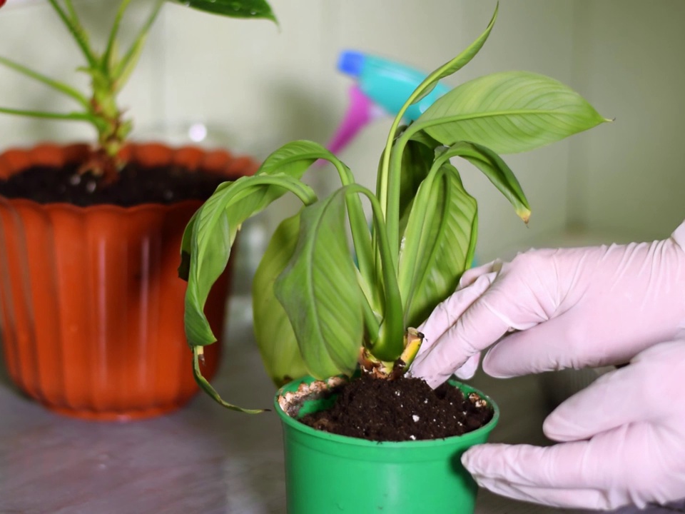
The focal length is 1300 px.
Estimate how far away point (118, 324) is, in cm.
83.4
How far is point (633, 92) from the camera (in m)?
0.943
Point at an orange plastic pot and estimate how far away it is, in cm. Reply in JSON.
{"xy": [97, 289], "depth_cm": 82.7}
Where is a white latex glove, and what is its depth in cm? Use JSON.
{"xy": [588, 303], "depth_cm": 72.9}
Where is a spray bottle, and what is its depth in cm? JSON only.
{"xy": [378, 94], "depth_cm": 86.7}
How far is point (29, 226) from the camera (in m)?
0.820
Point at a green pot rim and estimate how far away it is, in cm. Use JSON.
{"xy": [386, 442], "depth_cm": 64.1}
